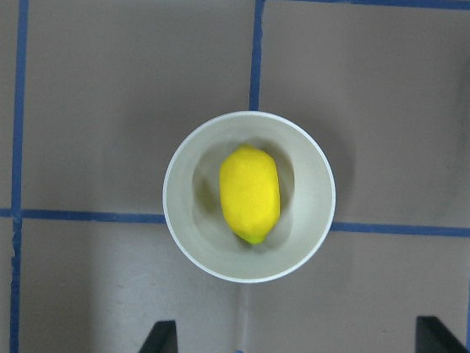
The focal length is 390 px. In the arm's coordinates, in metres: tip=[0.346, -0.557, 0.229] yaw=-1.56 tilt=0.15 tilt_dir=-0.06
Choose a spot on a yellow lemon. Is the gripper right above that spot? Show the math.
Yellow lemon: at (248, 174)
Where the gripper would land: (276, 253)
Offset right in the picture ~ -0.024 m
Offset up in the picture ~ 0.075 m
Picture right, in the arm's axes = (cos(yaw), sin(yaw)) = (cos(-1.56), sin(-1.56)) = (0.011, -1.000)
Picture up, in the arm's axes = (-sin(yaw), cos(yaw)) = (1.000, 0.011)
Move = offset right * picture right + offset up * picture up = -0.024 * (0.011, -1.000) + 0.075 * (1.000, 0.011) = (0.075, 0.025) m
New position = tip + move = (0.346, -0.557) + (0.075, 0.025) = (0.421, -0.532) m
Length of the move = sqrt(0.075**2 + 0.025**2) = 0.079 m
Lined up (within 0.02 m)? 0.079 >= 0.02, so no
